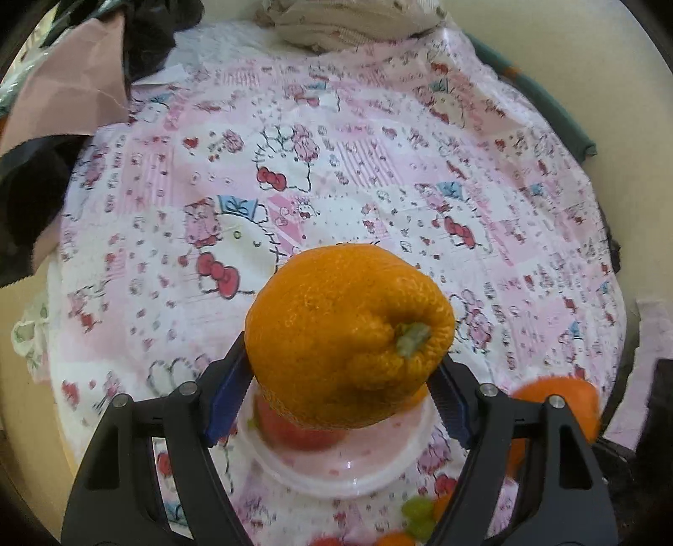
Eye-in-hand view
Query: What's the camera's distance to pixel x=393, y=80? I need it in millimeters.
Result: About 519 millimeters.
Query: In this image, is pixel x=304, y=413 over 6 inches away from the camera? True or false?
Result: False.
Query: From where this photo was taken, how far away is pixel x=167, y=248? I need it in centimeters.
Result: About 23.7 centimeters.
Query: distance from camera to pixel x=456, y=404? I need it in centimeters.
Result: About 7.1 centimeters.
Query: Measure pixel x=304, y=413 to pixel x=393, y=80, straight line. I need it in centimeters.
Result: About 70.5 centimeters.
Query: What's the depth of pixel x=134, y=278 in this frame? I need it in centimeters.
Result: About 21.2 centimeters.
